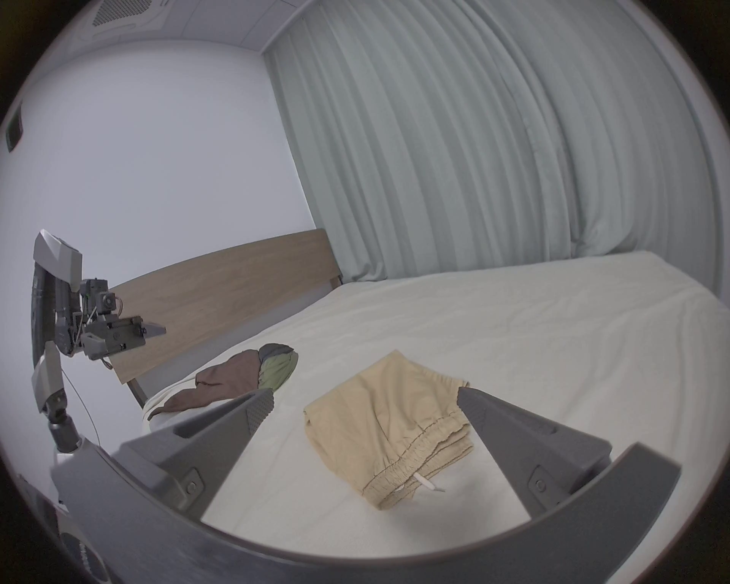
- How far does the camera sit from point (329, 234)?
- 142.7 cm.
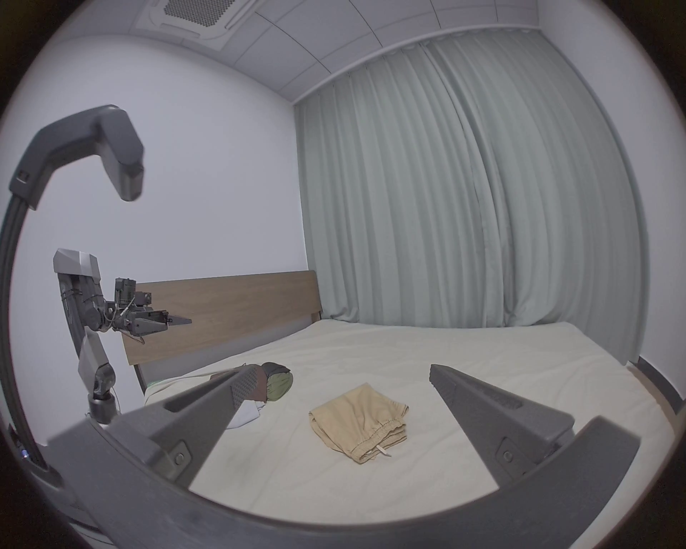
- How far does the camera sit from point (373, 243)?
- 143.7 cm.
